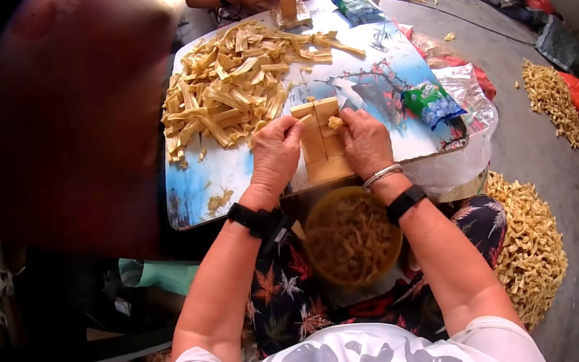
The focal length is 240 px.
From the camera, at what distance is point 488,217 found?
1.068 feet

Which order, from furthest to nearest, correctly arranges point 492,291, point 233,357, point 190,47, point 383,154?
1. point 190,47
2. point 383,154
3. point 233,357
4. point 492,291

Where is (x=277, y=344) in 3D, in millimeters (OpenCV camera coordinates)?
(-30, 297, 377)

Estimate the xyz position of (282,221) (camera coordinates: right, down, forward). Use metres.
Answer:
(-0.011, 0.058, 0.350)

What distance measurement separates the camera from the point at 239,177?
42.2 centimetres

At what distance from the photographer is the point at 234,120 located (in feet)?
1.470

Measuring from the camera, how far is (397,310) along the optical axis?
1.313ft

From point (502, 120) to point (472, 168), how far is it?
718 mm

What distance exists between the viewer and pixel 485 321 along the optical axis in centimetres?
16.3

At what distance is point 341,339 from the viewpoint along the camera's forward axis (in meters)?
0.274

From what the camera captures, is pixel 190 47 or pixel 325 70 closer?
pixel 325 70

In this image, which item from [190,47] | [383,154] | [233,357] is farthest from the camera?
[190,47]

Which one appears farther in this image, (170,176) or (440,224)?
(170,176)

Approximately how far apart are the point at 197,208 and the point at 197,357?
274mm

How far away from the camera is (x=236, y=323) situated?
0.265 metres

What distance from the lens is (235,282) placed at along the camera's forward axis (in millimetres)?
270

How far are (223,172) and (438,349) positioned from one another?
42.9cm

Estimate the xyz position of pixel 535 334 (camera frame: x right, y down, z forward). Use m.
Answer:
(1.009, 0.580, 0.444)

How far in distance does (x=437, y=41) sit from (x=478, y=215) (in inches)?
34.09

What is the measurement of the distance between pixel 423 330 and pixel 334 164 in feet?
1.128

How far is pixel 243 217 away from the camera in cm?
29.7

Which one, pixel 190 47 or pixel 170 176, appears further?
pixel 190 47

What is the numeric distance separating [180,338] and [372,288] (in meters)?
0.641
